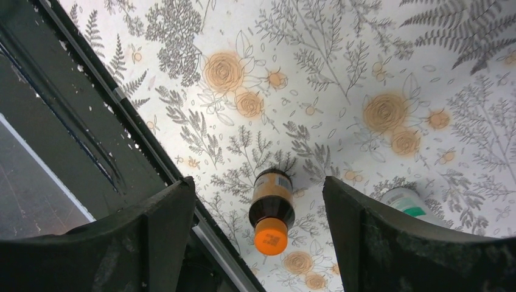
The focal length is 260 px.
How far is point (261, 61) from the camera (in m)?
0.26
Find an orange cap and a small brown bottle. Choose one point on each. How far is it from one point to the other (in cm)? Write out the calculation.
Orange cap: pixel (271, 227), depth: about 22.0 cm
Small brown bottle: pixel (271, 211), depth: about 23.5 cm
Offset in the image plane: about 1.0 cm
Depth offset = 23.5 - 22.0 = 1.5 cm
Total distance = sqrt(offset in the image plane^2 + depth offset^2) = sqrt(1.0^2 + 1.5^2) = 1.8 cm
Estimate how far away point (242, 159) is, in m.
0.30
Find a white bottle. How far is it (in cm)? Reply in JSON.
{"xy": [400, 198], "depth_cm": 28.4}
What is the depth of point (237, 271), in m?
0.37
